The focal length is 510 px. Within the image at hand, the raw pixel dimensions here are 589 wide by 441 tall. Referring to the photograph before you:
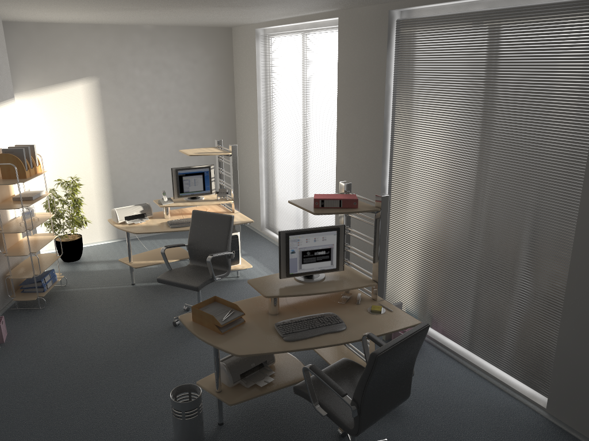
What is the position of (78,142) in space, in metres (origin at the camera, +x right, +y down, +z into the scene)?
(-2.92, -1.06, 6.91)

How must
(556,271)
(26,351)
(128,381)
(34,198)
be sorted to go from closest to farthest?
(556,271) < (128,381) < (26,351) < (34,198)

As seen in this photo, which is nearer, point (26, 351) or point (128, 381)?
point (128, 381)

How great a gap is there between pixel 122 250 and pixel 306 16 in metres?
3.96

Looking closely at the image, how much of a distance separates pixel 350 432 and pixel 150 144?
558cm

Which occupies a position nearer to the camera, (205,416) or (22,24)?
(205,416)

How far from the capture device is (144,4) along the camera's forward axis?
14.7ft

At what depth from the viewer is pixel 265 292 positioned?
3.71 m

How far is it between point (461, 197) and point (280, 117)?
10.7ft

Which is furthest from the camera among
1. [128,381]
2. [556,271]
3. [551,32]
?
[128,381]

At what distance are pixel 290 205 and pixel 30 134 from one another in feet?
11.5

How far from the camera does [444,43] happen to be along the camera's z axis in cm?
415

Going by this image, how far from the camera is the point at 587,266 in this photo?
3289 mm

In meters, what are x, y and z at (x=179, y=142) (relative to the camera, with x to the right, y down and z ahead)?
(-1.71, -1.17, 7.59)

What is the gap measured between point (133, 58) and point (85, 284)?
3131mm

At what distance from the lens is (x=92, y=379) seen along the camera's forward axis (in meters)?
4.20

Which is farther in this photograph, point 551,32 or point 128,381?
point 128,381

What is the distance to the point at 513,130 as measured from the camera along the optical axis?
370 cm

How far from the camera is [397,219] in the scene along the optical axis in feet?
16.4

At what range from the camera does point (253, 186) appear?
7721 mm

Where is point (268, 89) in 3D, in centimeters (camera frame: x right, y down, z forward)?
(-35, -179, 694)

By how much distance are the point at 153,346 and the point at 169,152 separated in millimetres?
3636

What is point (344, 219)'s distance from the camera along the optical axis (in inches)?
163
